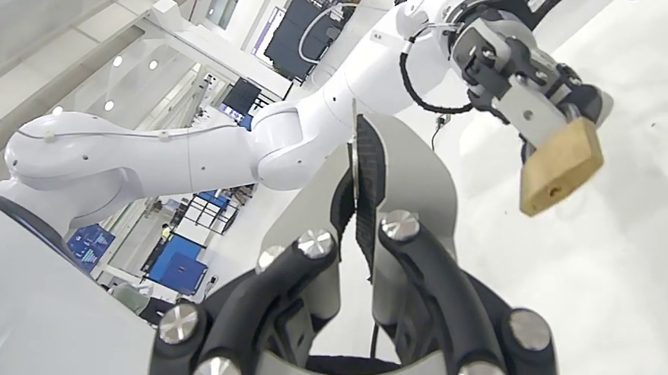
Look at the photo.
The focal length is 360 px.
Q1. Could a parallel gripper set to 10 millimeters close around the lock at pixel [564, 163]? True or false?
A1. false

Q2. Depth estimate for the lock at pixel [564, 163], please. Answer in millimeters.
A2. 171 millimeters

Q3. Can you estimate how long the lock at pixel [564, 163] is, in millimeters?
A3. 47 millimeters

